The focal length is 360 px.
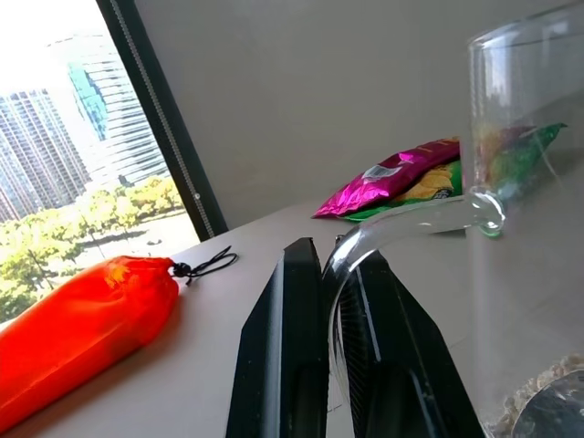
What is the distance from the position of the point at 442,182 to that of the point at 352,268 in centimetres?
32.6

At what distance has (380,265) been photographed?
7.7cm

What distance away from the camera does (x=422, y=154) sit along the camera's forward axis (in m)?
0.422

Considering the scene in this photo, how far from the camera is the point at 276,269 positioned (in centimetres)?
7.8

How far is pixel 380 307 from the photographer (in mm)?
67

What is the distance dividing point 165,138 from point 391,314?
2.649 ft

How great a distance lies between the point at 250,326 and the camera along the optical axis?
0.226 feet

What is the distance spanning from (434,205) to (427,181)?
1.050 feet

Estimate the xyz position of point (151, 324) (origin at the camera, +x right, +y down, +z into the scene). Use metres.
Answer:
(-0.115, 0.085, 0.286)

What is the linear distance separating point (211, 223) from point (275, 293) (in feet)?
2.596

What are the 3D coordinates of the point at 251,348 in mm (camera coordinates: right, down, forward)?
(-8, 23, 64)

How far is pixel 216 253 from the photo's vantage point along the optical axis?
0.476 meters

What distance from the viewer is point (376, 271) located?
2.95 inches

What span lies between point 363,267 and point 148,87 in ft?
2.619

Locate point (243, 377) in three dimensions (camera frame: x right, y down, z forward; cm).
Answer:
(-0.9, 2.7, 6.1)

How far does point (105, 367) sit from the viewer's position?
0.261 metres

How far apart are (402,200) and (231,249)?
0.735 ft

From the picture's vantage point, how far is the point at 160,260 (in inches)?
13.36
